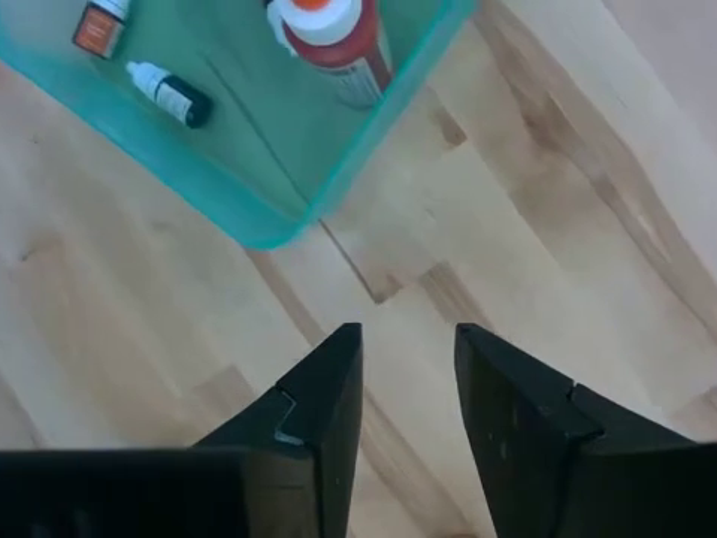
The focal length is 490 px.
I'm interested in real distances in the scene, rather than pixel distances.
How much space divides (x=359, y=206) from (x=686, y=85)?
0.17 meters

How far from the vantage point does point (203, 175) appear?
269mm

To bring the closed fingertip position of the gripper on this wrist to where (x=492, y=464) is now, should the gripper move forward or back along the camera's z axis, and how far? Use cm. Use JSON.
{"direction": "back", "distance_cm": 1.8}

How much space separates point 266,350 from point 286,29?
168mm

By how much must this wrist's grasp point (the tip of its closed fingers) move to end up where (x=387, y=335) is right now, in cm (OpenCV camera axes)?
(0.2, 1.7, 15.3)

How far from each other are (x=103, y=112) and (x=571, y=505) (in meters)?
0.25

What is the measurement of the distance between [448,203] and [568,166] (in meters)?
0.06

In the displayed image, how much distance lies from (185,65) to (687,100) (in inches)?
10.07

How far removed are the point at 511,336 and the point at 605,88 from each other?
130 mm

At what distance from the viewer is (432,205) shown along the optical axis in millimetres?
251

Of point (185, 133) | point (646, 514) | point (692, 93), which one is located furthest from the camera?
point (185, 133)

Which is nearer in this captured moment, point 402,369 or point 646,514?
point 646,514

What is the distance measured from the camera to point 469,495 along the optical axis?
0.855 feet

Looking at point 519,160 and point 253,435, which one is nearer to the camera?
point 253,435

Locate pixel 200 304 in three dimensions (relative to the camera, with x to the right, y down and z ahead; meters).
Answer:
(-0.089, 0.020, 0.279)

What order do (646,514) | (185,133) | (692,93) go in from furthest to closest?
(185,133) > (692,93) > (646,514)

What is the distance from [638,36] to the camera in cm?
22.6

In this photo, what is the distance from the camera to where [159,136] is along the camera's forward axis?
0.27 m

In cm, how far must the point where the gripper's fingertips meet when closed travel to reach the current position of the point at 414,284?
14.9

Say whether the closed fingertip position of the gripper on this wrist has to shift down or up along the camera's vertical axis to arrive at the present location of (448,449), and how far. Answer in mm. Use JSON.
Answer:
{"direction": "down", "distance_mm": 79}

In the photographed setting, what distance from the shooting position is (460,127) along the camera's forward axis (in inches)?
9.64

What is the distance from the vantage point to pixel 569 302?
24.3 cm

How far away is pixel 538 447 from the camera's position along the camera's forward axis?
7.1 centimetres

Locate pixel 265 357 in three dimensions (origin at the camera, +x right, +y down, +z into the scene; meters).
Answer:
(-0.052, 0.050, 0.275)

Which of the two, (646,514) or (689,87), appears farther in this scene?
(689,87)

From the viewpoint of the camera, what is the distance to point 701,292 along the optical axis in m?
0.23

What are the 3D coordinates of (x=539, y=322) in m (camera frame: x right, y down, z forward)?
(0.093, 0.027, 0.246)
